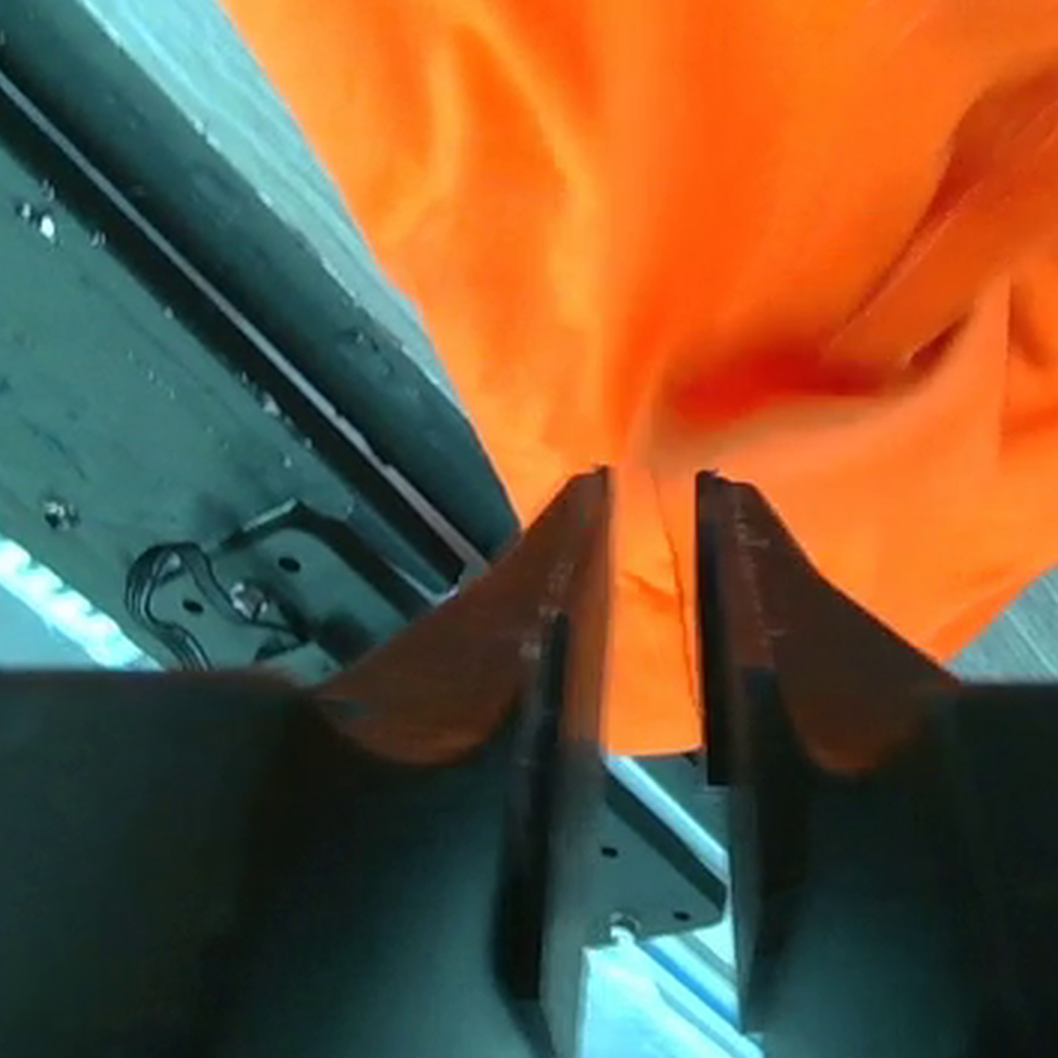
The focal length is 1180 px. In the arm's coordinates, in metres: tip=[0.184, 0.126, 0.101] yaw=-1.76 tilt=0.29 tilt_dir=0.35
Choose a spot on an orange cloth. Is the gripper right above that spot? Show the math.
Orange cloth: at (990, 97)
Spot straight below the gripper: (728, 216)
Error right in the picture ≈ 0.040 m
Error up in the picture ≈ 0.028 m
Picture right, in the arm's axes = (cos(yaw), sin(yaw)) = (cos(-1.76), sin(-1.76)) = (-0.188, -0.982)
Picture up, in the arm's axes = (-sin(yaw), cos(yaw)) = (0.982, -0.188)
Move = error right × picture right + error up × picture up = 0.040 × (-0.188, -0.982) + 0.028 × (0.982, -0.188) = (0.020, -0.045) m
Target = tip + move = (0.184, 0.126) + (0.020, -0.045) = (0.204, 0.081) m
Distance to move = √(0.020² + (-0.045)²) = 0.049 m
Lined up (within 0.02 m)? 0.049 ≥ 0.02, so no
